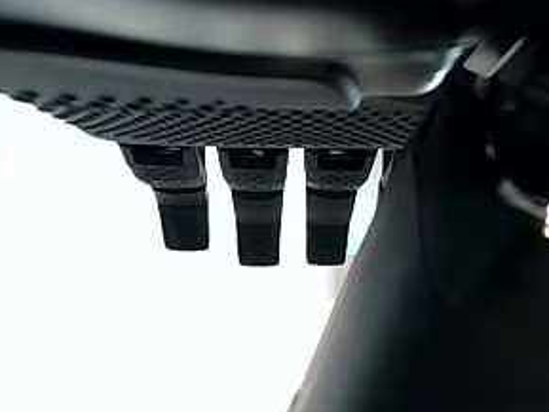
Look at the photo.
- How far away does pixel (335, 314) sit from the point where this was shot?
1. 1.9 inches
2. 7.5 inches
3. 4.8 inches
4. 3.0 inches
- 4
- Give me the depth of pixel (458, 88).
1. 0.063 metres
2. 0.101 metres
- 1
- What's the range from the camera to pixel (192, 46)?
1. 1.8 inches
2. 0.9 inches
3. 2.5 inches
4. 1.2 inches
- 3
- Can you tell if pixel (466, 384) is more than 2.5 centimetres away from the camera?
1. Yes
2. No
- 1
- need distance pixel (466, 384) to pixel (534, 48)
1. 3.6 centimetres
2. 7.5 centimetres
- 1
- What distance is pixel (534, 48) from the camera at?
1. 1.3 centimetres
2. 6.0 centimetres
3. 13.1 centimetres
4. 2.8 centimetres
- 2
